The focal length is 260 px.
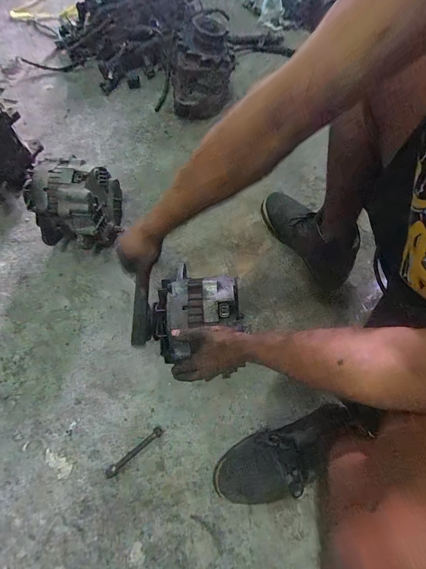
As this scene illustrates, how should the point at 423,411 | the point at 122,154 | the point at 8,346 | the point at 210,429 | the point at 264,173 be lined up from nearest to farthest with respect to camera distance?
the point at 423,411 → the point at 264,173 → the point at 210,429 → the point at 8,346 → the point at 122,154

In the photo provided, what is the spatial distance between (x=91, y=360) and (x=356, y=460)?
57.0cm

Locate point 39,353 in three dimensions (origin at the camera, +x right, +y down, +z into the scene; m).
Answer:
(-0.415, 0.168, 0.622)

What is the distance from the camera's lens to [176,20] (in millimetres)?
987

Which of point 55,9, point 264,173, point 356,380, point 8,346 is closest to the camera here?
point 356,380

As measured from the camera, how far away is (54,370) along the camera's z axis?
1.986 ft

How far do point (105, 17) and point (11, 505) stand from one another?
147.5cm

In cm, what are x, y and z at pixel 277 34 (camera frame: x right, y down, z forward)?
(25.0, -96.6, 107.8)

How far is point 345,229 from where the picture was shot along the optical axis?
0.58 metres

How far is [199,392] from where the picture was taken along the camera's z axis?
0.58 metres

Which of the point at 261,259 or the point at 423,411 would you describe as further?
the point at 261,259

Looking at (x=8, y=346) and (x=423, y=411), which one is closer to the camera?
(x=423, y=411)

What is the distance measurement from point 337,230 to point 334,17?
0.41 m

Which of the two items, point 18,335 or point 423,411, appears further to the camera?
point 18,335

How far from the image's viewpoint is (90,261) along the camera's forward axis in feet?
2.35

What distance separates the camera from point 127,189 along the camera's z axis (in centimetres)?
80.3

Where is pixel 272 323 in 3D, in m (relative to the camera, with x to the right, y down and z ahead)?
(0.145, 0.096, 0.635)

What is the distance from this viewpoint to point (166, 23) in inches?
38.16

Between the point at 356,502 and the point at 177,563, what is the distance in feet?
1.68

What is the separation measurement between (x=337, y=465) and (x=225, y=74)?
40.02 inches

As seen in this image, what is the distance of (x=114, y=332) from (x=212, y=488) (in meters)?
0.40

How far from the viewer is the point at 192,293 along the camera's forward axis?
0.49 meters

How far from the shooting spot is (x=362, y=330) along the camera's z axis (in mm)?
280
